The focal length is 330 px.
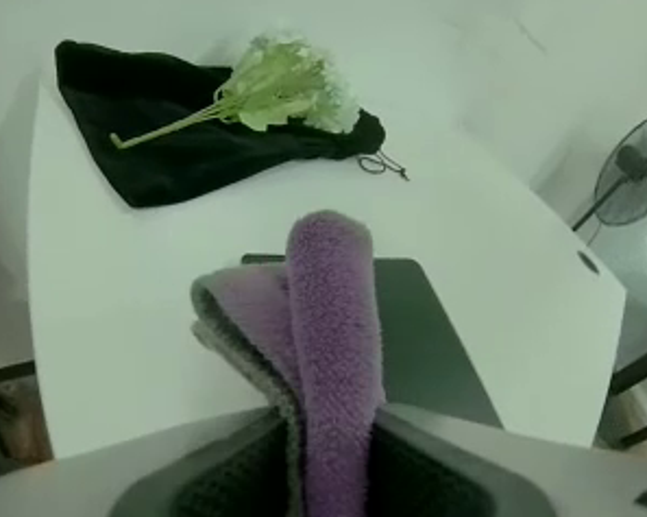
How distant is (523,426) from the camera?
224 millimetres

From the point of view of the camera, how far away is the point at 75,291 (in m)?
0.155

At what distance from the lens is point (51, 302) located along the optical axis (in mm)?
145

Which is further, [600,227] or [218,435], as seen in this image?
[600,227]

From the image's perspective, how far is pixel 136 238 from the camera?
195 millimetres

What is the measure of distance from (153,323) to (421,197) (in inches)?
13.54

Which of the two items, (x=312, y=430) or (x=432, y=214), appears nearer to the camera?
(x=312, y=430)

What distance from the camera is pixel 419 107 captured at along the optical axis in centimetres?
71.8

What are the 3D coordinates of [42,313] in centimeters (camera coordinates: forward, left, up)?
(13.9, 14.5, -2.9)

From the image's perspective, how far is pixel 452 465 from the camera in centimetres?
6.6

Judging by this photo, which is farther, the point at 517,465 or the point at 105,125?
the point at 105,125

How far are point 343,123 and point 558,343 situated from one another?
0.353 m

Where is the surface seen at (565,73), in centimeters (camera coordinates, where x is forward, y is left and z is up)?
(96.3, -90.5, 68.6)

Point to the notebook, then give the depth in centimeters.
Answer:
(443,339), 22.8 centimeters

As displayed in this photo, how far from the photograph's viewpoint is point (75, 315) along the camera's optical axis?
0.148m

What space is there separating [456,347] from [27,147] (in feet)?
1.697

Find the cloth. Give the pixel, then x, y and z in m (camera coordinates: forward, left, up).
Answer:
(336,409), at (0.094, -0.004, -0.045)

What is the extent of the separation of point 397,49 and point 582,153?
1.904 metres

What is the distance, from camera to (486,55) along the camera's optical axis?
0.684m
